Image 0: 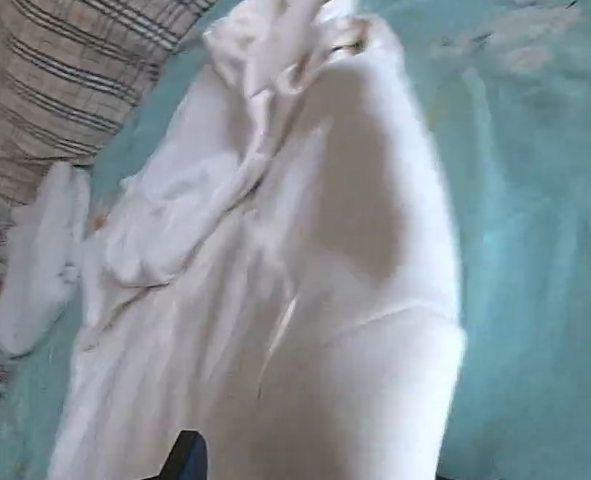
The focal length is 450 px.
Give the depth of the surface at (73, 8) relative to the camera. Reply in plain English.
Maybe 56.2 cm.
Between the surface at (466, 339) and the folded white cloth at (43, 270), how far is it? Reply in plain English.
Roughly 76.9 cm in a straight line.
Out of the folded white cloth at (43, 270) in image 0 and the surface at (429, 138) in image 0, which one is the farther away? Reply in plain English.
I think the folded white cloth at (43, 270) in image 0.
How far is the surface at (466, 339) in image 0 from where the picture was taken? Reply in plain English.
It's 10.8 cm away.
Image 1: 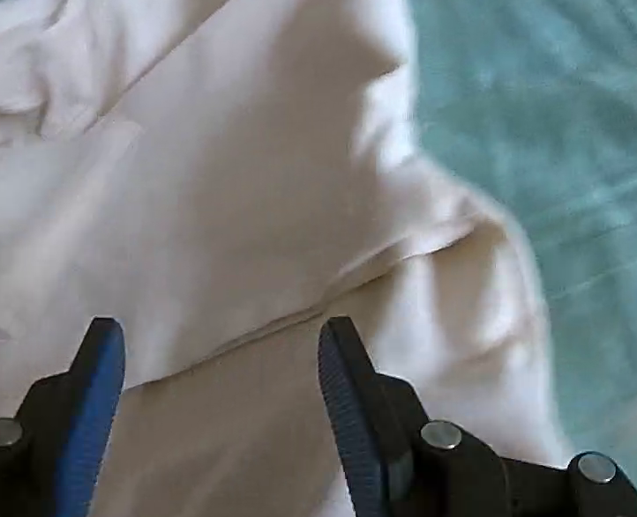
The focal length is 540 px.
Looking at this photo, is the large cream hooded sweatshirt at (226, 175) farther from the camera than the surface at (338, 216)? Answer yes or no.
Yes
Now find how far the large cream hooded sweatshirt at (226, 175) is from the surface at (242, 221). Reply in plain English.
Straight line: 2.9 cm.
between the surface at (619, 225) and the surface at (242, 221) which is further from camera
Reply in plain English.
The surface at (242, 221) is farther.
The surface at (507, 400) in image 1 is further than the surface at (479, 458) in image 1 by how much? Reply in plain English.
The surface at (507, 400) in image 1 is 5.5 cm farther back.
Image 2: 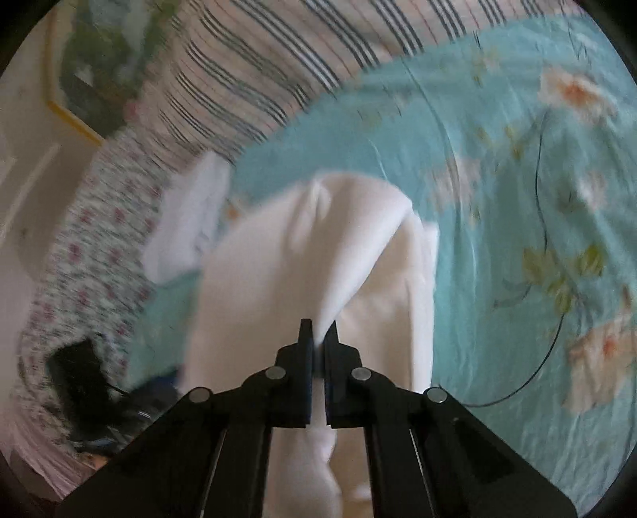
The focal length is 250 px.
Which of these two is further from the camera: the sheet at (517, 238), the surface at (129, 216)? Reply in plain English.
That would be the surface at (129, 216).
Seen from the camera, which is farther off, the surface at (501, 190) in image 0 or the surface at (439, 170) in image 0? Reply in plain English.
It's the surface at (439, 170) in image 0.
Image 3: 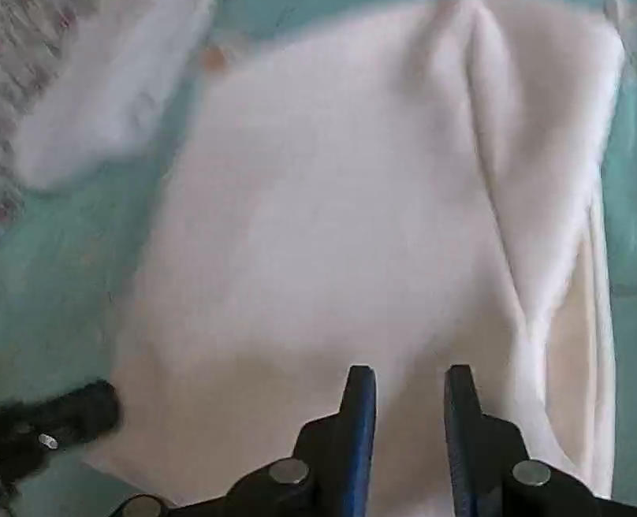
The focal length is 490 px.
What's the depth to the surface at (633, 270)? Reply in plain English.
Approximately 16.0 cm.
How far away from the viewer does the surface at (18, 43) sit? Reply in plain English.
Its depth is about 60.3 cm.
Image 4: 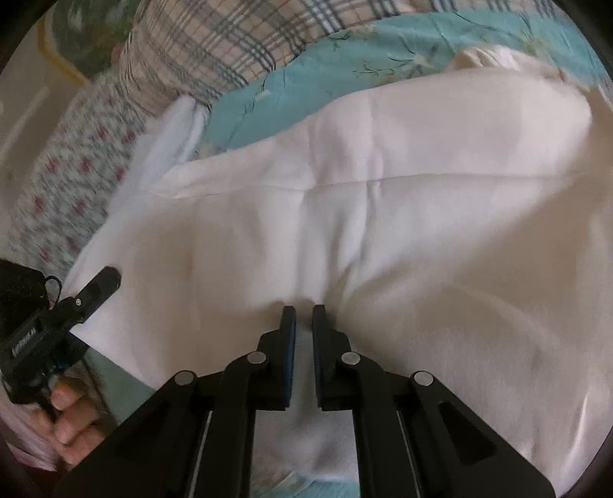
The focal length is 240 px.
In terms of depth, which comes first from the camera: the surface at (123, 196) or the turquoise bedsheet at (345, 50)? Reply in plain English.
The turquoise bedsheet at (345, 50) is nearer the lens.
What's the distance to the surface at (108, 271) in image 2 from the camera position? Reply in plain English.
Approximately 48.8 cm.
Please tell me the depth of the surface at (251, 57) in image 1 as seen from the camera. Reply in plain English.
24.8 cm, roughly.
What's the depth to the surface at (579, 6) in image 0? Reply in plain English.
Somewhere near 13.1 cm.
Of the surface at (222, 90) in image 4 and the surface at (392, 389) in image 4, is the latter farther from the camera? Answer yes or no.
No
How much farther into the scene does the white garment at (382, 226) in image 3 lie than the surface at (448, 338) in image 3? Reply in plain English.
Roughly 3.7 cm.
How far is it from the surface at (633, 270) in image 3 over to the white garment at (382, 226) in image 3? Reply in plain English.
I get 10.3 cm.
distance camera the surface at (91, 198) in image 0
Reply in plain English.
The depth is 79.2 cm.
